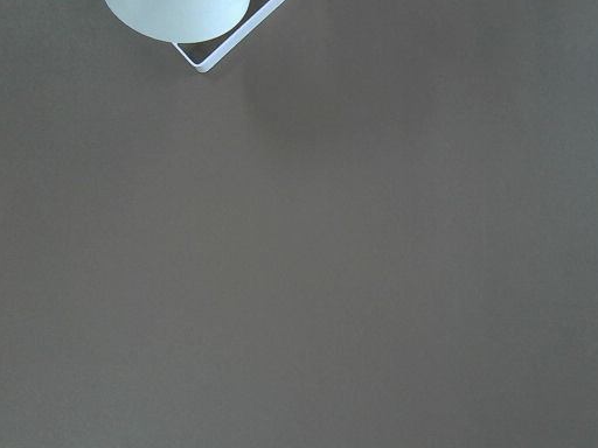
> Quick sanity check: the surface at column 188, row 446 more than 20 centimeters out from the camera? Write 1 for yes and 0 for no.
1
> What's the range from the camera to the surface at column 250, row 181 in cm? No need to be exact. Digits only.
36
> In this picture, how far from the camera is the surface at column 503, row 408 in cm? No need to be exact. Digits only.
35
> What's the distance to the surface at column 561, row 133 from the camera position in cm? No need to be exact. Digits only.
34
